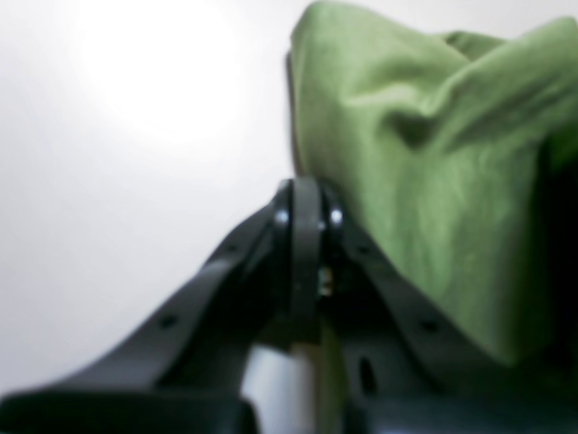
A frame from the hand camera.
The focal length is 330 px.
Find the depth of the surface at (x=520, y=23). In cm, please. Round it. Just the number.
17
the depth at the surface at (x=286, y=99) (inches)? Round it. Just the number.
5
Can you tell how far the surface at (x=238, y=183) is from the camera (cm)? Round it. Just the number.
12
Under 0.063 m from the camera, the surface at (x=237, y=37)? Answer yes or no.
No
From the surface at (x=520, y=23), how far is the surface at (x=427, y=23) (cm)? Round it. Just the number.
6
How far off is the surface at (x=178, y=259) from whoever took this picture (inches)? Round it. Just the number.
4
